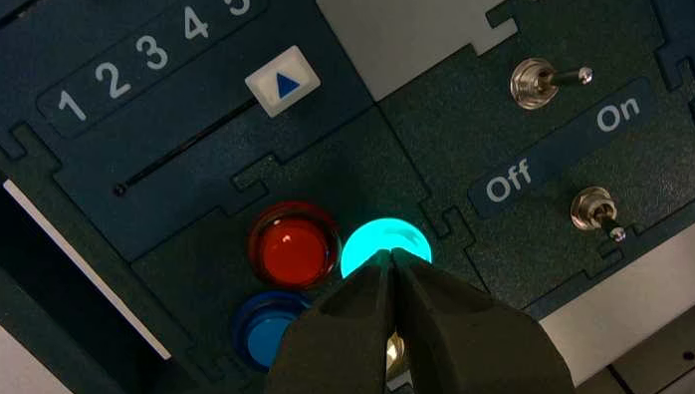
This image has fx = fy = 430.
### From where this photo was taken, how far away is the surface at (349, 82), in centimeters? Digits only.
14

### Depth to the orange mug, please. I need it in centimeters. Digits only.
No orange mug in this image

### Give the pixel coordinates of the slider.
(281, 81)

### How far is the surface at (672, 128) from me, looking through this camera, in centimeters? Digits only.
16

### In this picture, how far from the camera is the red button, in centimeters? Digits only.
14

